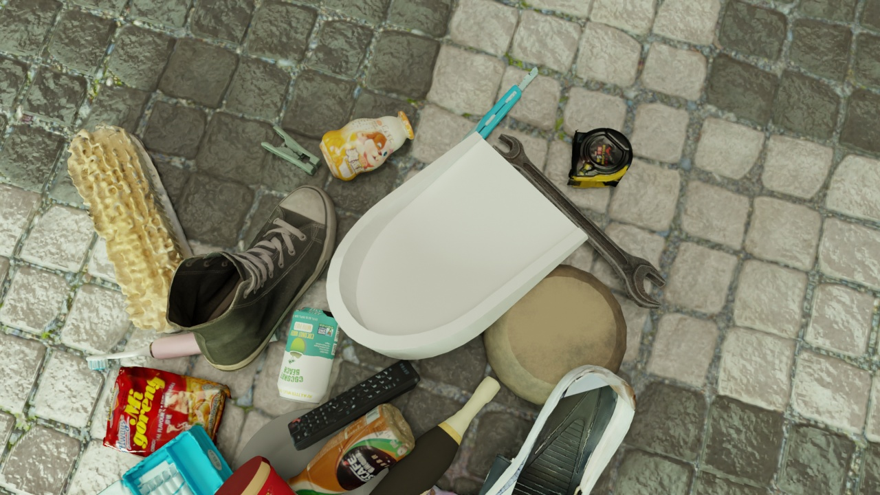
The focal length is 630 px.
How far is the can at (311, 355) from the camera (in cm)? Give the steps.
Opposite edges: (318, 308), (297, 401)
Real size across the line of sight ≈ 10.6 cm
Size in pixels = √((318 − 297)² + (401 − 308)²) = 95 px
Depth = focal length × real size ÷ size in pixels = 630 × 10.6 ÷ 95 = 70.3 cm
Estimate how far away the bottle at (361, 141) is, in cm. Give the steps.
Opposite edges: (326, 162), (410, 123)
Real size across the line of sight ≈ 11.1 cm
Size in pixels = √((410 − 326)² + (162 − 123)²) = 93 px
Depth = focal length × real size ÷ size in pixels = 630 × 11.1 ÷ 93 = 75.2 cm
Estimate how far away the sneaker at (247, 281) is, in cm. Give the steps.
Opposite edges: (332, 202), (194, 345)
Real size across the line of sight ≈ 21.7 cm
Size in pixels = √((332 − 194)² + (345 − 202)²) = 199 px
Depth = focal length × real size ÷ size in pixels = 630 × 21.7 ÷ 199 = 68.7 cm
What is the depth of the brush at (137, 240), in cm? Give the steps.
Opposite edges: (88, 130), (173, 331)
Real size across the line of sight ≈ 25.7 cm
Size in pixels = √((173 − 88)² + (331 − 130)²) = 218 px
Depth = focal length × real size ÷ size in pixels = 630 × 25.7 ÷ 218 = 74.3 cm
